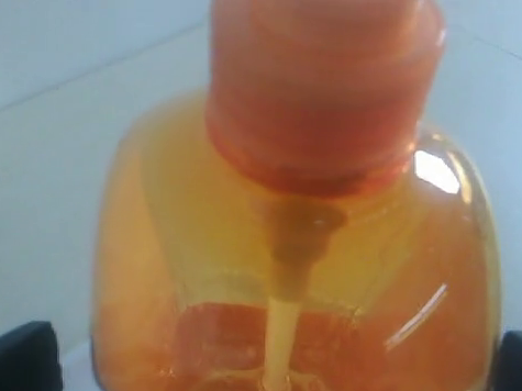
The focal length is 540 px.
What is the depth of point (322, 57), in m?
0.483
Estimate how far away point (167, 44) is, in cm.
50.6
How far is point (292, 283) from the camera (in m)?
0.338
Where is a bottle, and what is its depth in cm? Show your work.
Pixel: (296, 319)
Endpoints: (96, 263), (497, 263)
Apparent span = 497 − 96 = 401 px
Physical span ≈ 25.9 cm
Depth = focal length × physical span ÷ apparent span = 540 × 25.9 ÷ 401 = 34.9 cm
